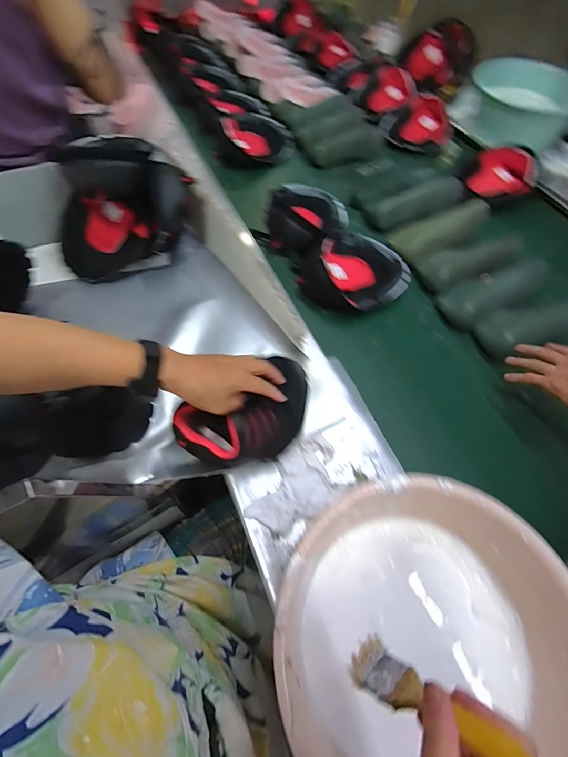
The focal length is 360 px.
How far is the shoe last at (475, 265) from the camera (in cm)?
78.3
